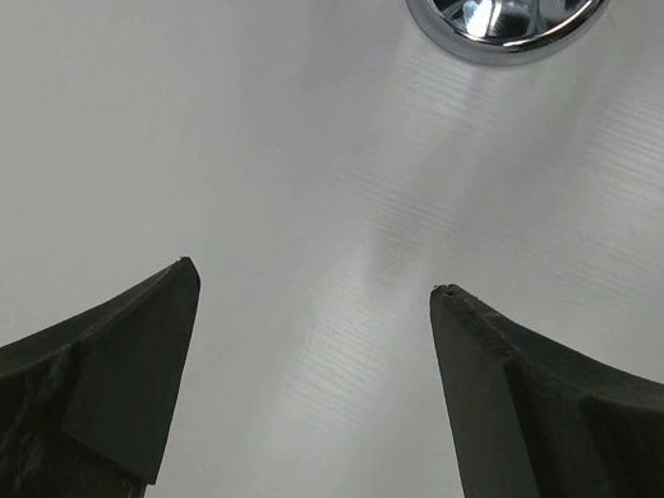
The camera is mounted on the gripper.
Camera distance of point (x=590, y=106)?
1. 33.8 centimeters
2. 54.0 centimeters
1. 33.8 centimeters

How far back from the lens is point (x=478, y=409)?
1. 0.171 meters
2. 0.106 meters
2. 0.106 meters

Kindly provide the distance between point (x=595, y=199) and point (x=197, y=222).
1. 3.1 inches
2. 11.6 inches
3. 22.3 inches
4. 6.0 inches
2. 11.6 inches

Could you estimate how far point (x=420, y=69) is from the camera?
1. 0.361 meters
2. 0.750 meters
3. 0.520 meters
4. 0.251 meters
1. 0.361 meters

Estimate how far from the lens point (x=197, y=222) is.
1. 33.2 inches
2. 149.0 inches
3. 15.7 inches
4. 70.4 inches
3. 15.7 inches

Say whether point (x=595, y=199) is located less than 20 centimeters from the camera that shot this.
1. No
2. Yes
1. No

